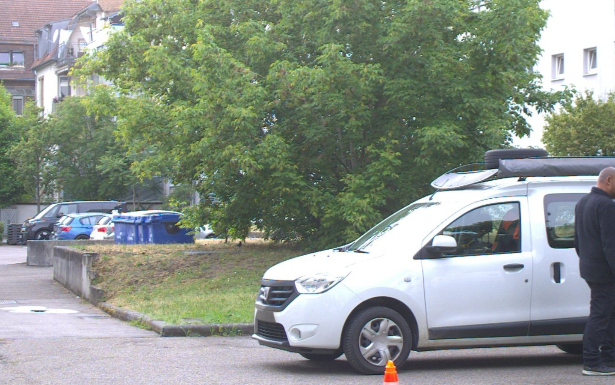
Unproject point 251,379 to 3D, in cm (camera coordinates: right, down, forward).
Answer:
(-51, 167, 1322)

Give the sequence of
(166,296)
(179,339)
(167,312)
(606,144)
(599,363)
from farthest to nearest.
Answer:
(606,144) > (166,296) > (167,312) > (179,339) > (599,363)

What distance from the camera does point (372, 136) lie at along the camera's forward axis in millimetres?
23711

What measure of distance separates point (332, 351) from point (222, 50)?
37.6 ft

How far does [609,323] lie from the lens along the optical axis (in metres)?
12.6

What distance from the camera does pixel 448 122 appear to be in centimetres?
2438

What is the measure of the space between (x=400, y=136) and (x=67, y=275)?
9285 millimetres

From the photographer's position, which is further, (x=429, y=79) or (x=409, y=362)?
(x=429, y=79)

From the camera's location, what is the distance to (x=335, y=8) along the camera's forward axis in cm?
2420

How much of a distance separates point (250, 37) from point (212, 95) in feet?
5.55

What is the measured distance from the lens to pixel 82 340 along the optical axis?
1767 cm

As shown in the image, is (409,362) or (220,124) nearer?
(409,362)

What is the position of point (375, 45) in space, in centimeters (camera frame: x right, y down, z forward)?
(113, -243, 2442)

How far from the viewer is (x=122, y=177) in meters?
73.8

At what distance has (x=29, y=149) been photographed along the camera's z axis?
7730 cm

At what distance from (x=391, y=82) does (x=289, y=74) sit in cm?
171

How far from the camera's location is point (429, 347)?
13014 millimetres

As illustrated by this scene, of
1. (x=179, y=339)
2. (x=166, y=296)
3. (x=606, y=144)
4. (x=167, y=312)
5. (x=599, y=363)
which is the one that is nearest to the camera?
(x=599, y=363)

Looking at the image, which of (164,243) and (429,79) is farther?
(164,243)

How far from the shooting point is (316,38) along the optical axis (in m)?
25.6

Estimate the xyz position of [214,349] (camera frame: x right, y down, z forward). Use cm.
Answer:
(-106, 177, 1663)

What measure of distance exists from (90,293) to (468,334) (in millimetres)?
14062

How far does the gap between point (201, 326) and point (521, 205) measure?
248 inches
